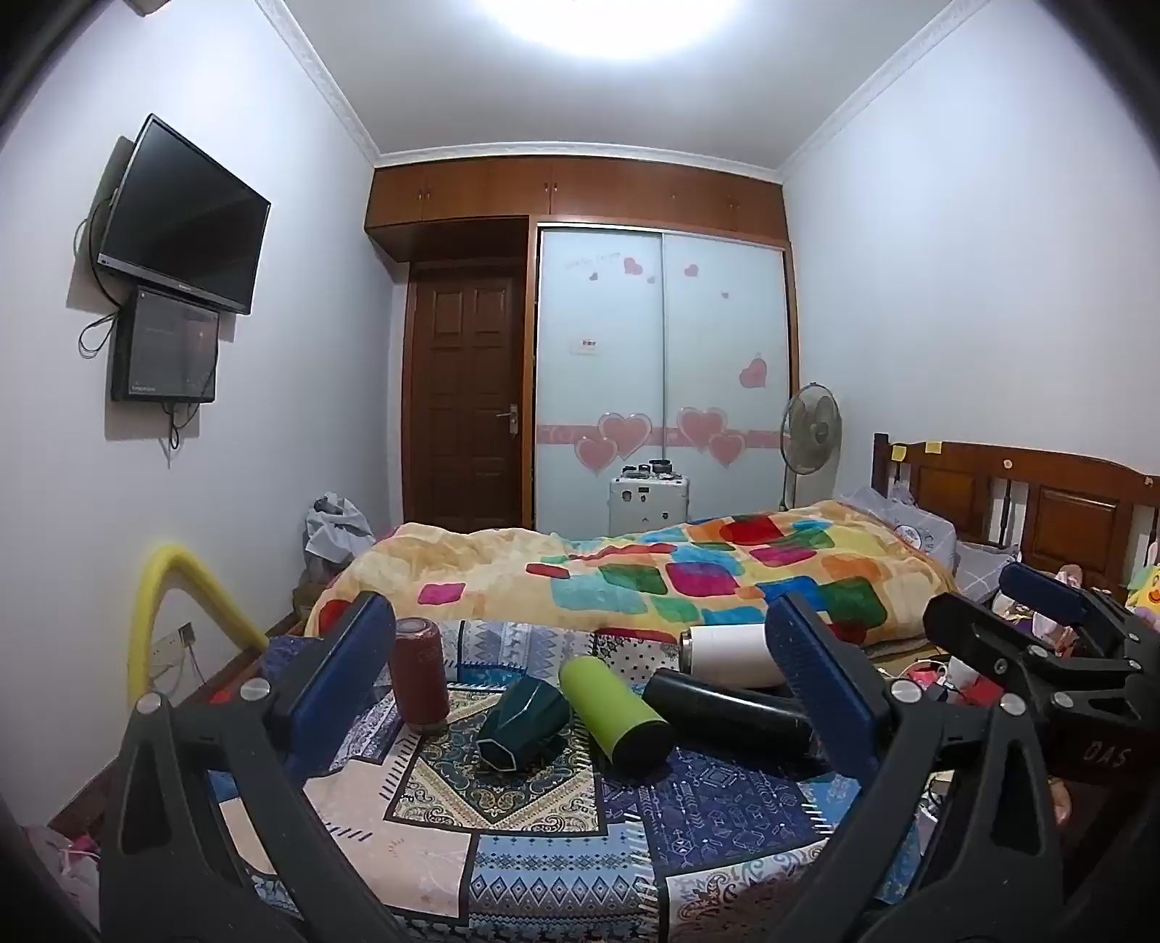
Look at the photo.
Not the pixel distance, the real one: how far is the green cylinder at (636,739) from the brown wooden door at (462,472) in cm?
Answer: ~271.2 cm.
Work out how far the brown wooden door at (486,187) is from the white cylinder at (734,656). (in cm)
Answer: ~259.2 cm.
